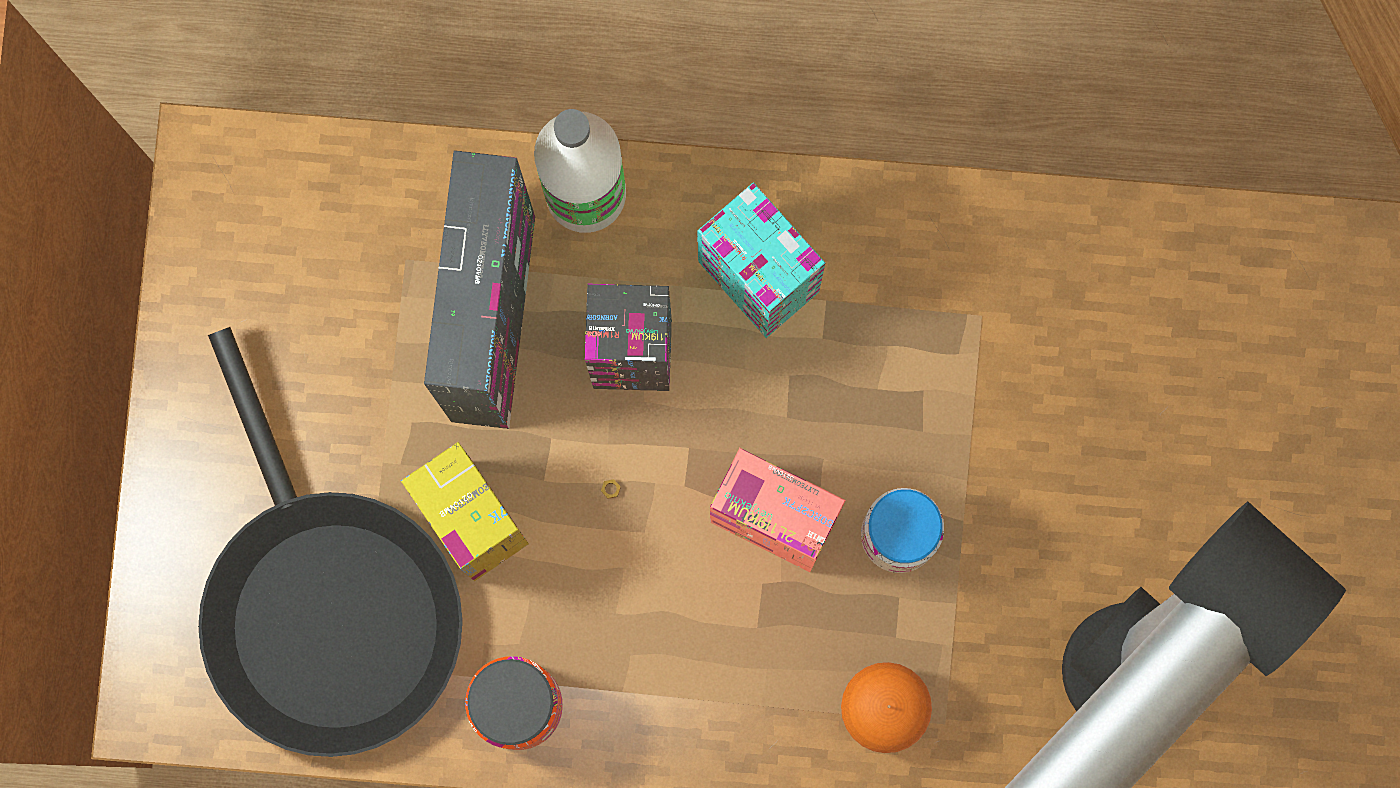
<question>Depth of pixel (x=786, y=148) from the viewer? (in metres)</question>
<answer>Its depth is about 3.73 meters.</answer>
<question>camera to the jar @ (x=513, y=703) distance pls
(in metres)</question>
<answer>Somewhere near 2.79 meters.</answer>
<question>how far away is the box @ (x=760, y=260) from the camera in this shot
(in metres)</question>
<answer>2.79 meters or so.</answer>
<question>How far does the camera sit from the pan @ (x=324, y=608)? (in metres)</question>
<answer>About 2.92 meters from the camera.</answer>
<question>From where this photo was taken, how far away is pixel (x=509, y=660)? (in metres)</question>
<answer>Maybe 2.80 meters.</answer>
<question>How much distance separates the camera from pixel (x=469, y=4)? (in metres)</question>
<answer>I'd say 3.75 meters.</answer>
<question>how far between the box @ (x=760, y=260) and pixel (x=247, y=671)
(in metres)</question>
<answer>It comes to 0.61 meters.</answer>
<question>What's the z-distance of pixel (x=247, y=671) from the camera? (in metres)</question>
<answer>The depth is 2.91 meters.</answer>
